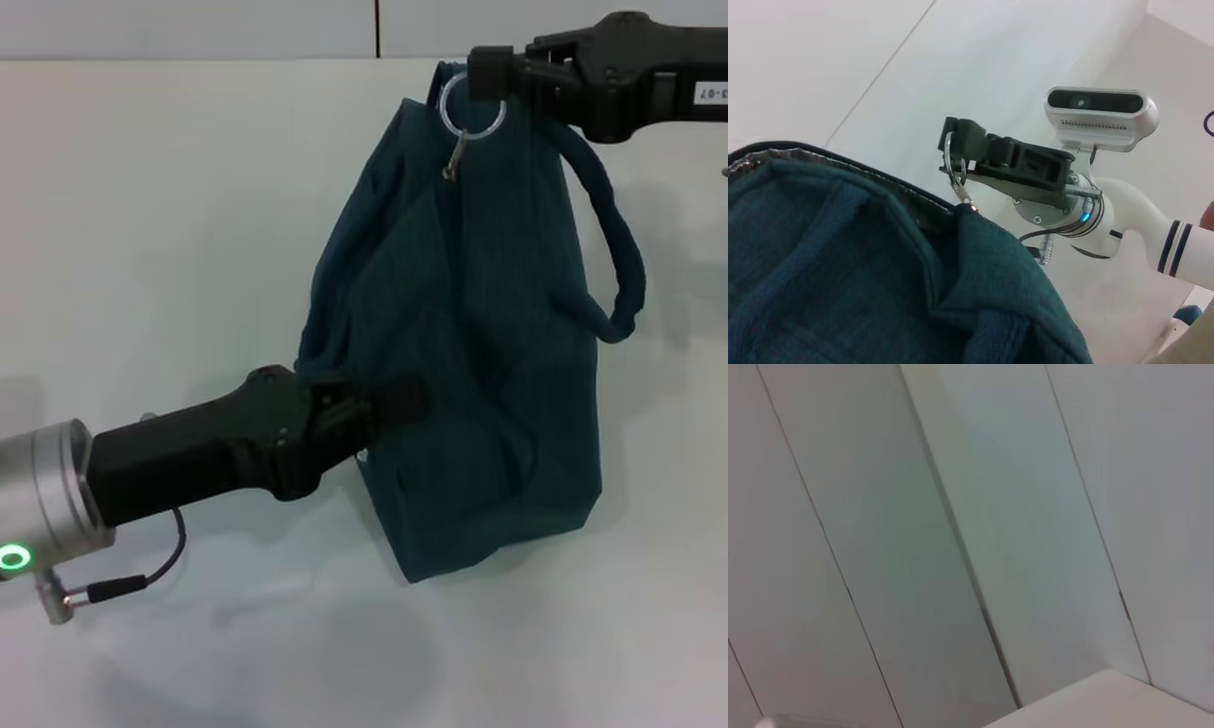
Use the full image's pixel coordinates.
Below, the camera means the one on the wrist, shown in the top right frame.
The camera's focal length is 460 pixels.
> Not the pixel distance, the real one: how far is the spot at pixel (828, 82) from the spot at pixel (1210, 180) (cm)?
140.3
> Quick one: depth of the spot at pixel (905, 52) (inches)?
25.0
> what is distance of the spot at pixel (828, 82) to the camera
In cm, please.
55.3
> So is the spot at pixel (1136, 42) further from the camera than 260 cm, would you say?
no
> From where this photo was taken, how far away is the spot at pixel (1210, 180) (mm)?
1556
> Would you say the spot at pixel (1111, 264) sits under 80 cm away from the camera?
no
